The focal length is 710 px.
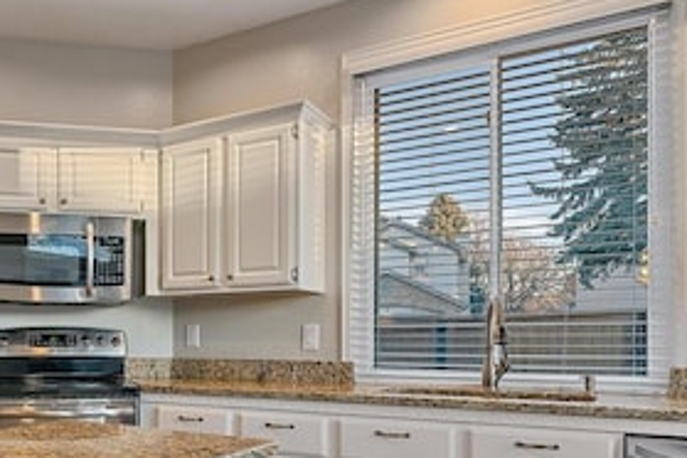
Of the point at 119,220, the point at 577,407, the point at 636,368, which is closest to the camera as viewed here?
the point at 577,407

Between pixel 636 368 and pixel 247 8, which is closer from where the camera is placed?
pixel 636 368

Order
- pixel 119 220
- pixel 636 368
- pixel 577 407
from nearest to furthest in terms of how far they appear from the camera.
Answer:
1. pixel 577 407
2. pixel 636 368
3. pixel 119 220

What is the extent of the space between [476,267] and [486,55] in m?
0.94

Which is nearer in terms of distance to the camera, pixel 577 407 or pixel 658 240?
pixel 577 407

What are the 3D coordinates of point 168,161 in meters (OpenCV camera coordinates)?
(-0.93, -0.35, 3.74)

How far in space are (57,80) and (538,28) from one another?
2440mm

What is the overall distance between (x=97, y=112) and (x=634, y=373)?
2.97 m

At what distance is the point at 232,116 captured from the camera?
3565 mm

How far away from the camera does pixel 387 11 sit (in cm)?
370

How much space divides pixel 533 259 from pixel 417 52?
1089 millimetres

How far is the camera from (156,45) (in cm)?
413

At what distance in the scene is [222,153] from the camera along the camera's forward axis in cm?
361

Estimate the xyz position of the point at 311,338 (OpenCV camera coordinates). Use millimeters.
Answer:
(-171, 555, 3595)

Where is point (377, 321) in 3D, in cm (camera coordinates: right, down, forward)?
(15, 46, 358)

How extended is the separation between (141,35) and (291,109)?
3.70ft

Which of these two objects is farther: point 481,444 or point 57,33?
point 57,33

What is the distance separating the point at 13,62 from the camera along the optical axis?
3844 millimetres

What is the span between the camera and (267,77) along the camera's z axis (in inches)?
155

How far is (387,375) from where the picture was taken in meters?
3.48

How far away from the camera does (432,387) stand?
3245 millimetres

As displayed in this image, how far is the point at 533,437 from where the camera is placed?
245cm

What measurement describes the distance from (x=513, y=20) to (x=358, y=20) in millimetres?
740
